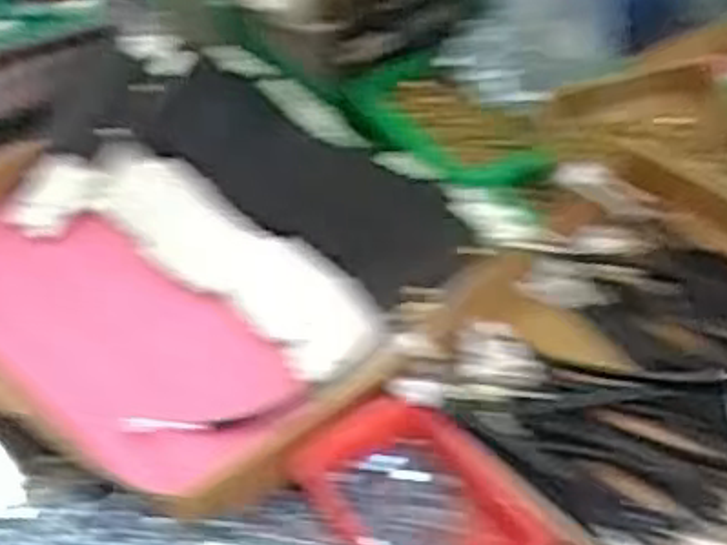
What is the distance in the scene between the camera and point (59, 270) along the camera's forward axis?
0.929 meters

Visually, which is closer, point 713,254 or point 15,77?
point 713,254

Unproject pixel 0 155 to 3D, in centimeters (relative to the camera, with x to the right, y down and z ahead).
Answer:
(-37.2, -12.0, 105.5)

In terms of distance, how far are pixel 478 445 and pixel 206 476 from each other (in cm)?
18.9

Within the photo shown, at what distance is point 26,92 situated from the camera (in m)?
1.057

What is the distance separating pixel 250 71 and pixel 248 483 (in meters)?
0.553

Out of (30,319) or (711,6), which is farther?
(711,6)

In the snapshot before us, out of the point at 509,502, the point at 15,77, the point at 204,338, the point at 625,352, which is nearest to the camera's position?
the point at 509,502

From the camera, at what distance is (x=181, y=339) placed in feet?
2.763

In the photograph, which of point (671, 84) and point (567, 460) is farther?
point (671, 84)

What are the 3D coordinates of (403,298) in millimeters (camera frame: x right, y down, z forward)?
(32, 21, 822)

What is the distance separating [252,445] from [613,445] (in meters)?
0.253

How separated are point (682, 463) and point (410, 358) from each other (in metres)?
0.205

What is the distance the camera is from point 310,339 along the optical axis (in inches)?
32.40

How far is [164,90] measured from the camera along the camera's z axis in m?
1.046

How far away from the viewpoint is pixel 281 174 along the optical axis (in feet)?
3.336

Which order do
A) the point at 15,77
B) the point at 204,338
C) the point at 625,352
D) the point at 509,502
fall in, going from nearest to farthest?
the point at 509,502 < the point at 625,352 < the point at 204,338 < the point at 15,77

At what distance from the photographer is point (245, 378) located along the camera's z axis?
2.603 feet

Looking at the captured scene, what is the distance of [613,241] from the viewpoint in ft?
2.670

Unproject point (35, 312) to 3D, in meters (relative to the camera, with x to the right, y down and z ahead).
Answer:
(-0.283, 0.035, 0.884)

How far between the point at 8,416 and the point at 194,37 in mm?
542

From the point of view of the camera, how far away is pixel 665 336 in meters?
0.744

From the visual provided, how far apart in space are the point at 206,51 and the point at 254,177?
7.02 inches
